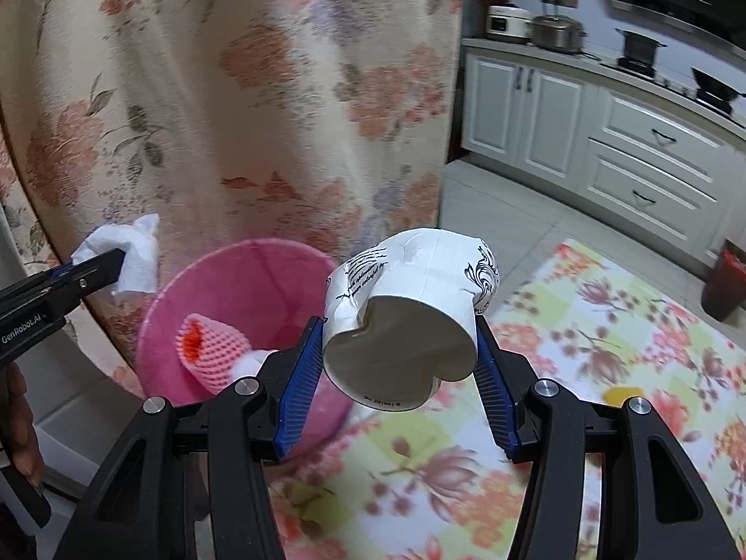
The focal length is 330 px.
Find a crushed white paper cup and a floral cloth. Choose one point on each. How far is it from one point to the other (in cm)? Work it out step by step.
Crushed white paper cup: at (402, 304), depth ≈ 9.0 cm
Floral cloth: at (237, 67), depth ≈ 26.7 cm
Difference in the image plane ≈ 25.5 cm
Depth difference = 26.7 − 9.0 = 17.7 cm
Distance = √(difference in the image plane² + depth difference²) = √(25.5² + 17.7²) = 31.0 cm
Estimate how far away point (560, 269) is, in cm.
41.7
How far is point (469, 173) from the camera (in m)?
1.91
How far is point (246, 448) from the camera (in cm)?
5.2
